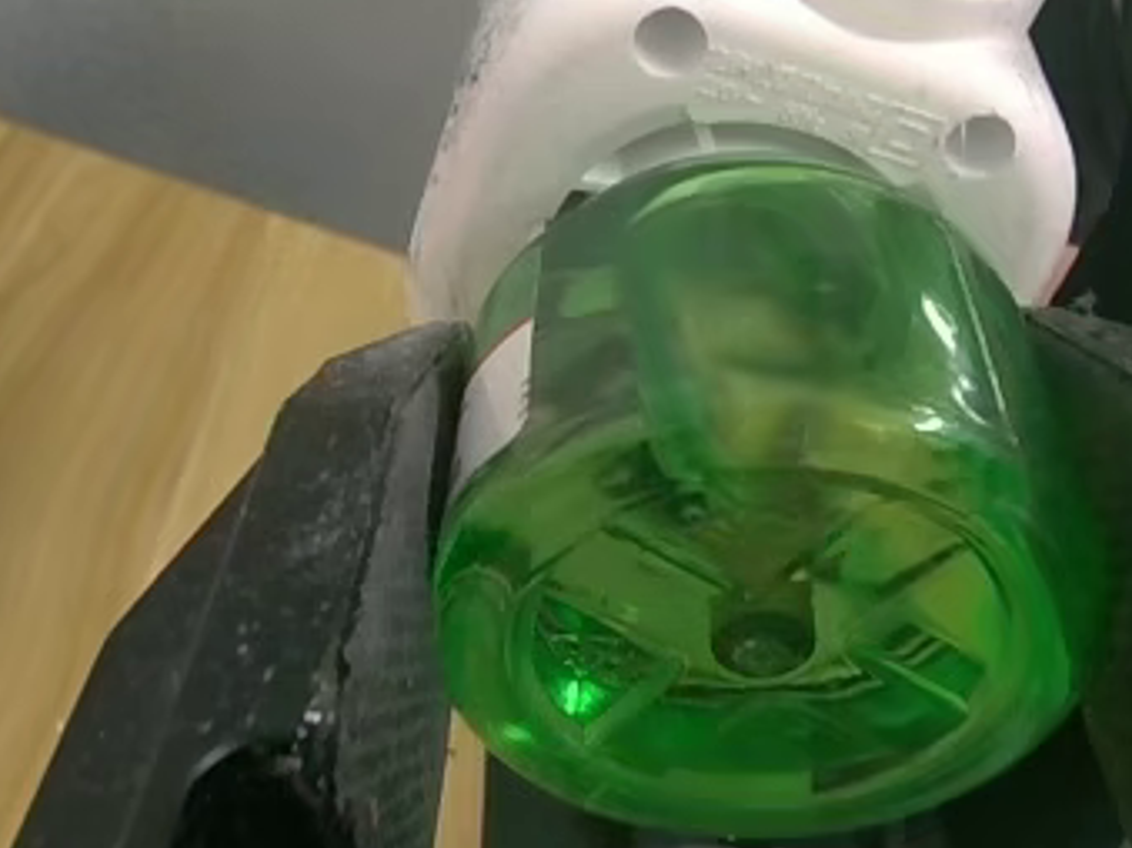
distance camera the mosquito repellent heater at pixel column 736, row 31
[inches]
3.8
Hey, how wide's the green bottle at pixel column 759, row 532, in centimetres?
3.7
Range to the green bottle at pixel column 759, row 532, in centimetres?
7.6
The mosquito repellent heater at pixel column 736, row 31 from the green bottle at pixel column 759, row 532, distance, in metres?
0.039
